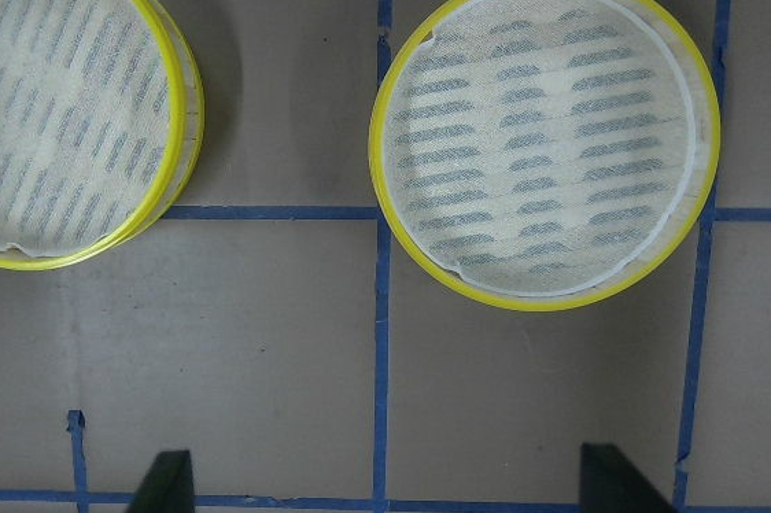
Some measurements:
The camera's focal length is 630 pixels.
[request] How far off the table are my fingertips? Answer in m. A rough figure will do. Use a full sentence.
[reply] To bring its tips level with the table, the hand must descend 0.33 m.
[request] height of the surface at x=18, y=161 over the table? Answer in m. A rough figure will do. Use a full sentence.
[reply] Relative to the table, the height of the surface at x=18, y=161 is 0.03 m.
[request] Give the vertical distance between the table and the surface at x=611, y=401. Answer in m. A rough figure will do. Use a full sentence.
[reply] The surface at x=611, y=401 is 0.00 m above the table.
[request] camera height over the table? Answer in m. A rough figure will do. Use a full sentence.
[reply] The camera is 0.48 m above the table.
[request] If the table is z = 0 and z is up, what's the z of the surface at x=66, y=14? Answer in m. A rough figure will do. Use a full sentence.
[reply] Relative to the table, the height of the surface at x=66, y=14 is 0.03 m.
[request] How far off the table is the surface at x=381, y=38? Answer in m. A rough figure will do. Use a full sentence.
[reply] The surface at x=381, y=38 is 0.00 m above the table.
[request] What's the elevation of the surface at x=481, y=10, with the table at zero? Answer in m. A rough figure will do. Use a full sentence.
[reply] The surface at x=481, y=10 is 0.03 m above the table.
